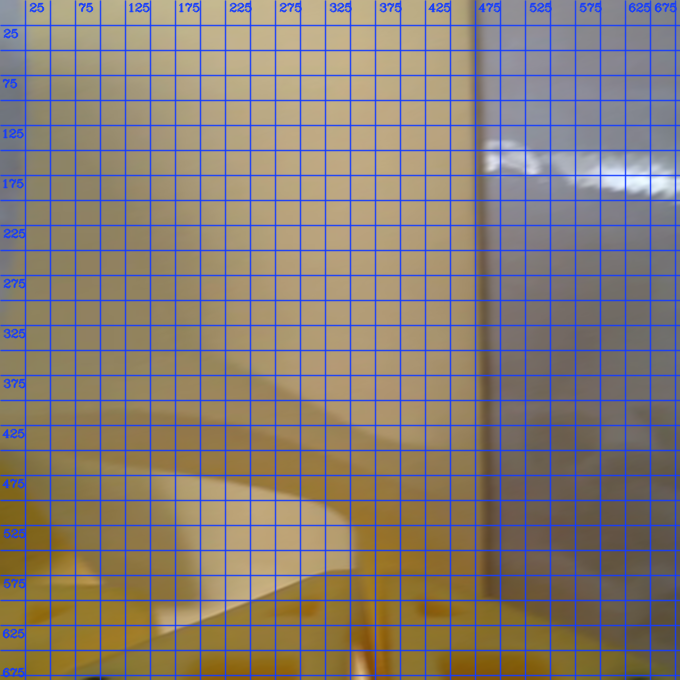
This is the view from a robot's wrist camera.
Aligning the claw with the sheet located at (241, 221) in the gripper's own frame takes 0.8 inches to the left and 1.6 inches up.
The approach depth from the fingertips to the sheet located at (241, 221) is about 1.4 inches.
